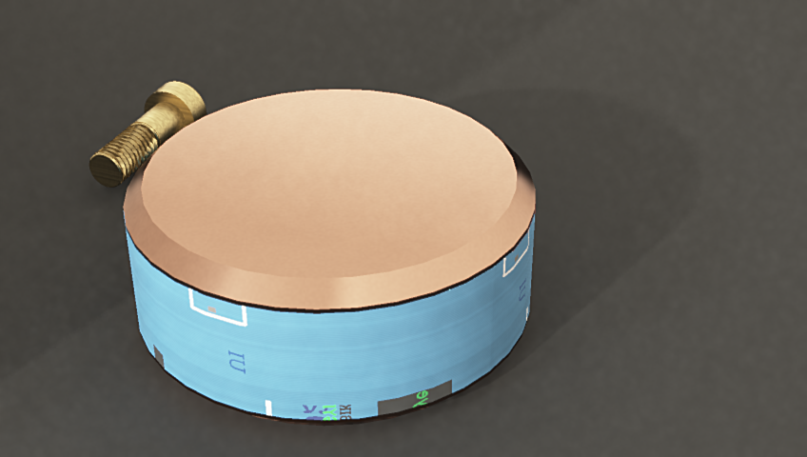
What is the distance between the camera and the can at (331, 255)? Roughly is fine. Tell me briefly.
About 0.24m from the camera.
What is the depth value of the bolt at (147, 132)? Roughly is fine. Tell me briefly.
Roughly 0.34m from the viewpoint.
Along the viewing direction, how far away is pixel (275, 149)? Roughly is fine. Answer in a sentence.
It's 0.28m away.
Would you say pixel (376, 292) is behind pixel (501, 150), depth-wise, from the camera's view?
no
